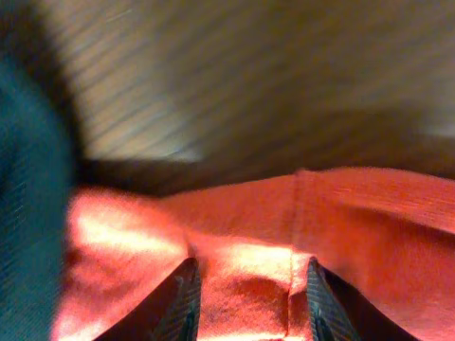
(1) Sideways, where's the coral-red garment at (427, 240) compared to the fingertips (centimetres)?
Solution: 5.0 cm to the right
